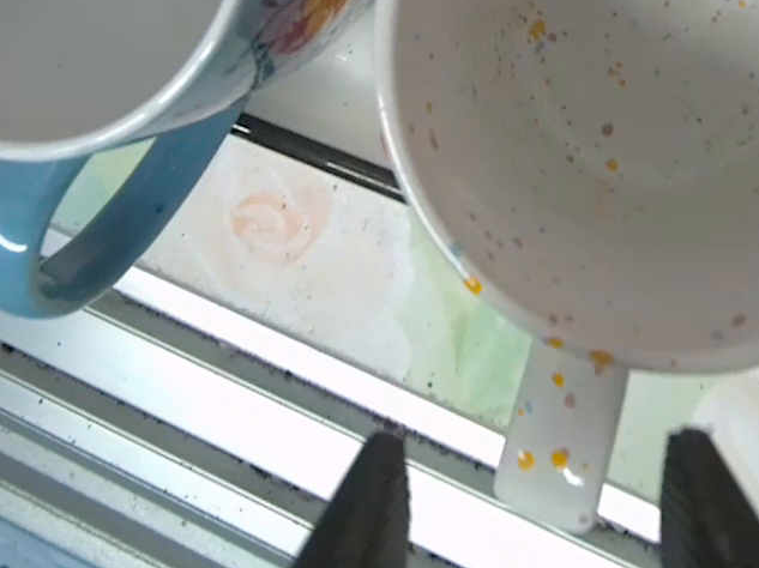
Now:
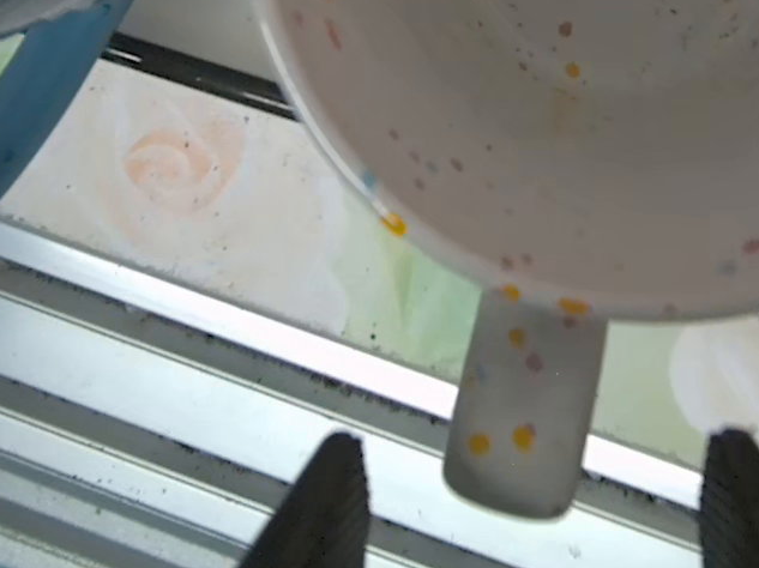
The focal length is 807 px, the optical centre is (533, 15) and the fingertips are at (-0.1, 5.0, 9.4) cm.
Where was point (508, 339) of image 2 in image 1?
[551, 381]
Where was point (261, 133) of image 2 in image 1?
[347, 200]
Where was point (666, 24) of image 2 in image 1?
[692, 130]
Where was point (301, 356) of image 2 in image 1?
[366, 398]
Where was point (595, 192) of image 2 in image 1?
[622, 269]
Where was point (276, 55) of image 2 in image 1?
[395, 157]
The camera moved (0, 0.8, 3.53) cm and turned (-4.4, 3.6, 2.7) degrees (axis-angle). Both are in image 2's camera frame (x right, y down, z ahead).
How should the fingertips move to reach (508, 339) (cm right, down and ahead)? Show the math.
Match in image 1: (551, 381)
Lens distortion: small, but non-square pixels can throw off triangulation
Estimated depth ≈ 10.1 cm
Right of the camera ≈ -0.3 cm
Down from the camera ≈ 3.8 cm
Offset = (right, down, depth) - fingertips = (-0.3, 3.8, 10.1) - (-0.1, 5.0, 9.4) = (-0.2, -1.2, 0.7) cm
Between the fingers? maybe
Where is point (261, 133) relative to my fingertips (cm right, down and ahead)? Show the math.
Match in image 1: (347, 200)
Lens distortion: small
Corrected for the turn = (347, 200) rotated by (4.4, -3.6, -2.7) degrees = (304, 148)
Disparity in x = 304 - 261 = 43 px
Pixels from centre = 304 - 533 = -229 px
Depth = (focal length × move right - pixels from centre × move ahead) / disparity = (807 × 0 - (-229) × 3.53) / 43 = (0 - (-808.37)) / 43 = 808.37 / 43 = 18.8 cm
Right of the camera ≈ -6.3 cm
Down from the camera ≈ 2.6 cm
Offset = (right, down, depth) - fingertips = (-6.3, 2.6, 18.8) - (-0.1, 5.0, 9.4) = (-6.2, -2.4, 9.4) cm
Between the fingers? no
